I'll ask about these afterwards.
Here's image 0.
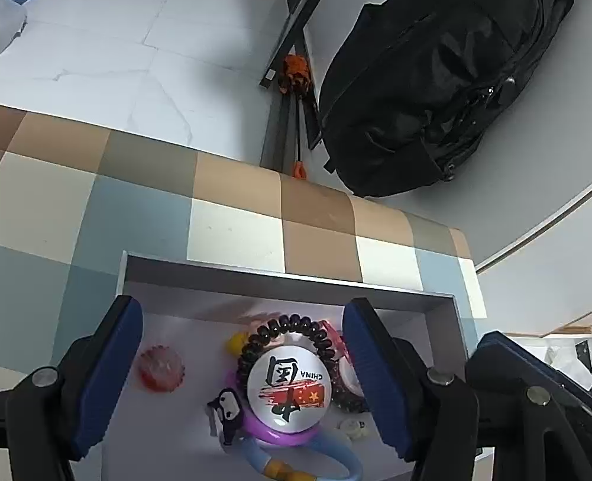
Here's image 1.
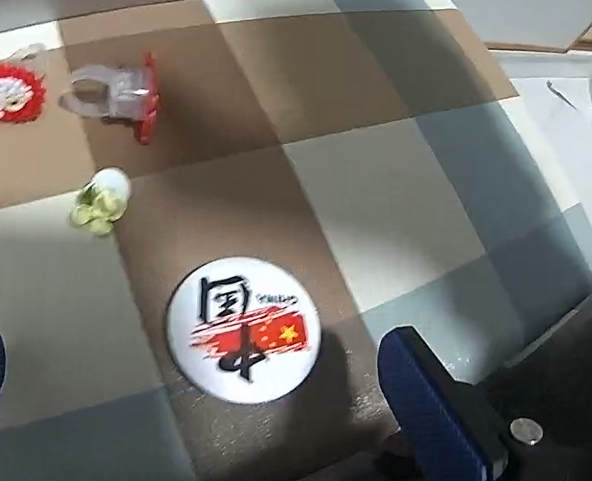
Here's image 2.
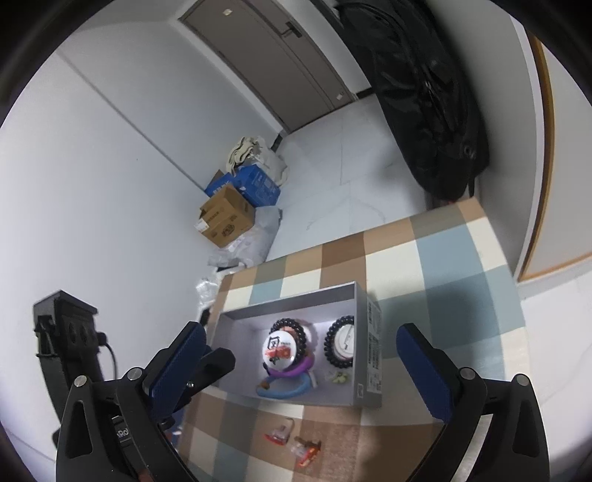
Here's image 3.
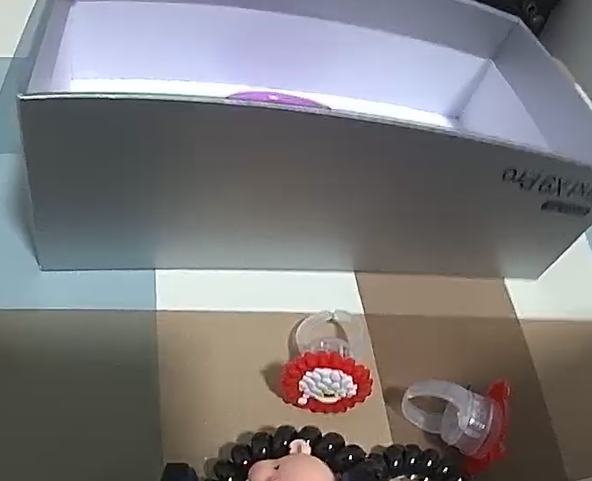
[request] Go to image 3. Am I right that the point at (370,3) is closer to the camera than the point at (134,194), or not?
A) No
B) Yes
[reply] A)
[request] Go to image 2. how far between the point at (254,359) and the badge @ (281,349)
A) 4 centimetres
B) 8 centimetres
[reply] B)
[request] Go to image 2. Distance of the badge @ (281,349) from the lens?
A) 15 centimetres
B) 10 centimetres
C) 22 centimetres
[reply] C)
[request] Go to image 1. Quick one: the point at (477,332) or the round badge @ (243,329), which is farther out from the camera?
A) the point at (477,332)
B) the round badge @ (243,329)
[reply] A)
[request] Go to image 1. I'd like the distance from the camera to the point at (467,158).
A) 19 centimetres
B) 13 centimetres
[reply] A)
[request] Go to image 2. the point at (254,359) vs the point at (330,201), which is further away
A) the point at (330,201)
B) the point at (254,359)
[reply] A)
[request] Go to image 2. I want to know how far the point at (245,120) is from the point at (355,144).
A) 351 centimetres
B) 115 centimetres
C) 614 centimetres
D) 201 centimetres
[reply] B)
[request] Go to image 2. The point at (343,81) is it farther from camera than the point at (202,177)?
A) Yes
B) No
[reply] A)
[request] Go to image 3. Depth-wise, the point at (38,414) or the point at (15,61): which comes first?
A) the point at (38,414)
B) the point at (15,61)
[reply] A)
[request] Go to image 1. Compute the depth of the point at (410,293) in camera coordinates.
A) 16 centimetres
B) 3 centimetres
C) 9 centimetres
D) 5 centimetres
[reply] A)
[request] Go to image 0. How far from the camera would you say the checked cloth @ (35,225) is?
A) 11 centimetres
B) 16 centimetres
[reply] B)
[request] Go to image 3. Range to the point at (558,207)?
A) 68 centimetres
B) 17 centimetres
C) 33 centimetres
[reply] B)
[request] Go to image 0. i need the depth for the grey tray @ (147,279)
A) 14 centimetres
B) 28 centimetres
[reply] A)
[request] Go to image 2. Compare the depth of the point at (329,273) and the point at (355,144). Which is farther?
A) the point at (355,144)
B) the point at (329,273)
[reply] A)
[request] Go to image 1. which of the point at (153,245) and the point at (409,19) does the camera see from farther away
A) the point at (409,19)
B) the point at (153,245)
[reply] A)
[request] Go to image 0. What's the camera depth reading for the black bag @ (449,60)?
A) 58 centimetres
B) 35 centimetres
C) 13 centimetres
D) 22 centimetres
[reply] B)
